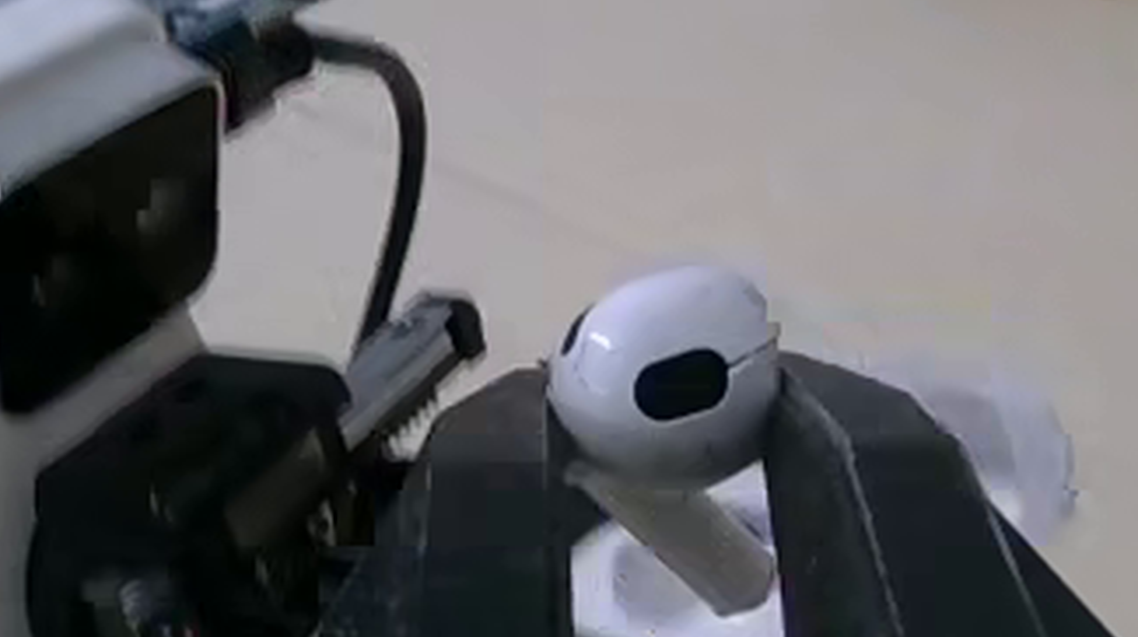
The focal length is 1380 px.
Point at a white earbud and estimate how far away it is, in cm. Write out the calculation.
Position in the image: (663, 372)
Opposite edges: (576, 441), (761, 441)
Size in pixels = 761 - 576 = 185 px
True size ~ 1.3 cm
Depth = focal length * true size / size in pixels = 1380 * 1.3 / 185 = 9.7 cm
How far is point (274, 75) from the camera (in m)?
0.213
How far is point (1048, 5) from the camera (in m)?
0.553
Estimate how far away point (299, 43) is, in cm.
21.8
